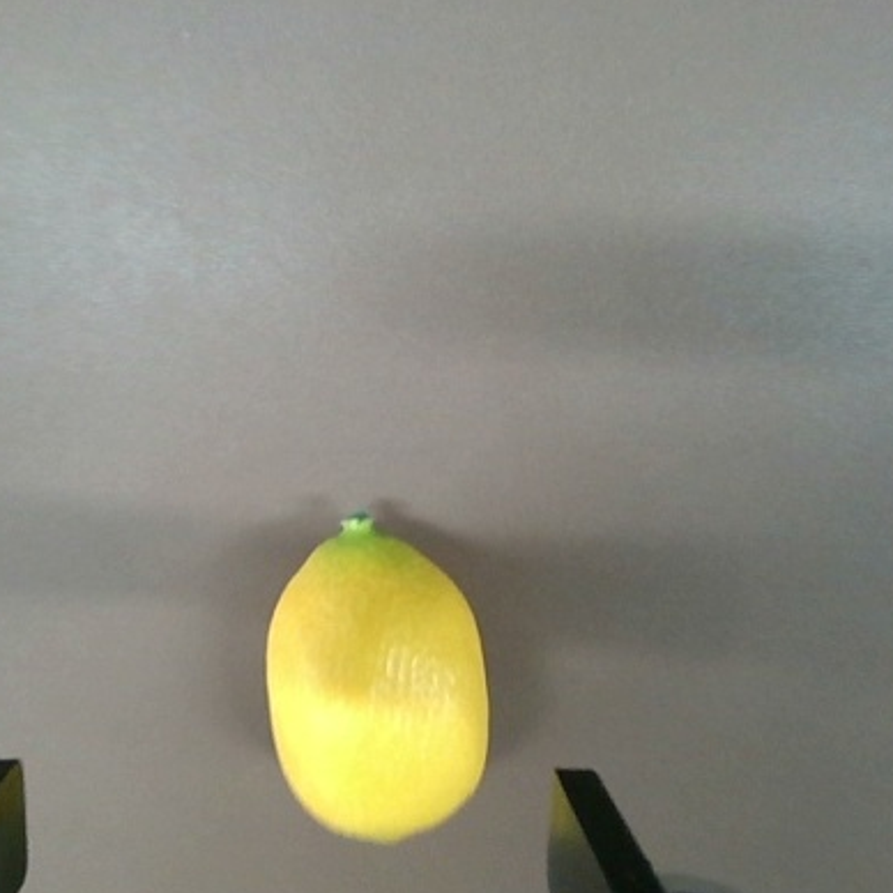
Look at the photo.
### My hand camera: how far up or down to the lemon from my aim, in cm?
up by 0.4 centimeters

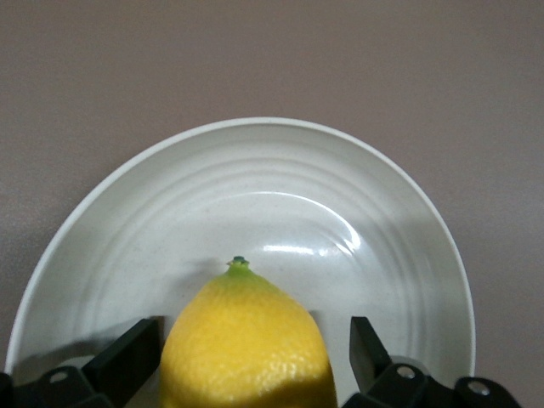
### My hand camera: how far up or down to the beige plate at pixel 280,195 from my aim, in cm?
up by 6.8 centimeters

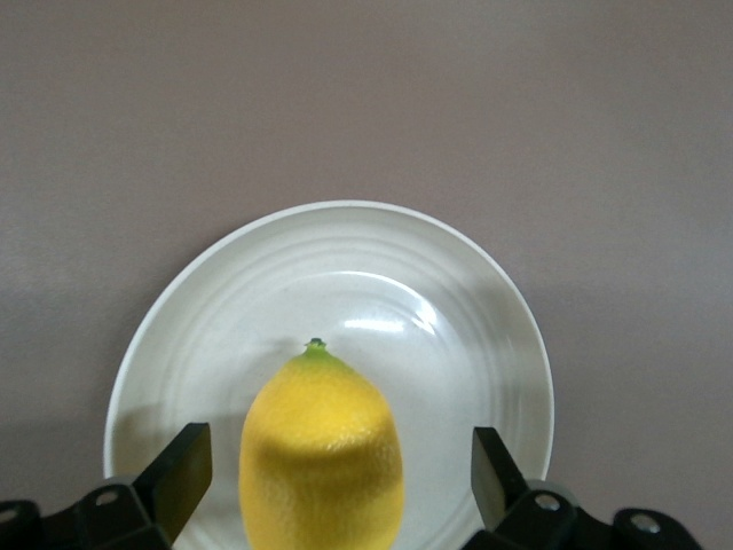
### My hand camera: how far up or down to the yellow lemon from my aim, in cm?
up by 1.3 centimeters

